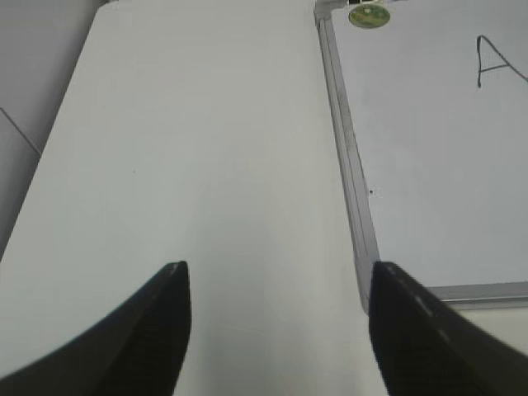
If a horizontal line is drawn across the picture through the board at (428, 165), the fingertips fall below it.
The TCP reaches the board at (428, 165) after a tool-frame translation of 0.153 m to the right, 0.046 m down and 0.275 m forward.
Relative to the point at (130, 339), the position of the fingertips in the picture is higher.
